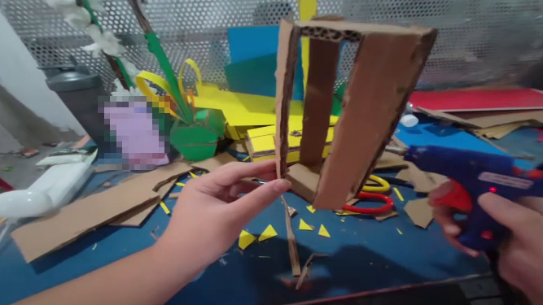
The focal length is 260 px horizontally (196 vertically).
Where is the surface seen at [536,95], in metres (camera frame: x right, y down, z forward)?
(0.594, -0.166, 0.615)

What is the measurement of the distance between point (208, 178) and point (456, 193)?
20.4cm

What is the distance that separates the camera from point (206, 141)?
1.464ft

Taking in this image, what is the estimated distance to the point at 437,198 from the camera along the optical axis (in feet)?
0.681

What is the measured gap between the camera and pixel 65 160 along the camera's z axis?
0.456 meters

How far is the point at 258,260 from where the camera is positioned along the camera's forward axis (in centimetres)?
27.7

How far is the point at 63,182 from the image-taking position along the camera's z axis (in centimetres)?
38.2

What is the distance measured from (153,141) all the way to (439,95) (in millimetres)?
632

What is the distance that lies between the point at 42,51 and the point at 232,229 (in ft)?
1.809

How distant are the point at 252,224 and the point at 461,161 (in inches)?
9.68

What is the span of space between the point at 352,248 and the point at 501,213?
161mm

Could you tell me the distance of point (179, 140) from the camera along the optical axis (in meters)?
0.440

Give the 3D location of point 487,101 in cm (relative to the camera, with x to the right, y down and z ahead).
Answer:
(46.8, -14.3, 59.2)

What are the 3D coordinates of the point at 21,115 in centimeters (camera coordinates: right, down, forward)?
(-133.9, -26.0, 138.6)

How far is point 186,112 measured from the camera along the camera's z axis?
42.7 cm

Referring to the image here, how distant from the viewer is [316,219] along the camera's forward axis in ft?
1.093

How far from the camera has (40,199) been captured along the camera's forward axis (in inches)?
12.69
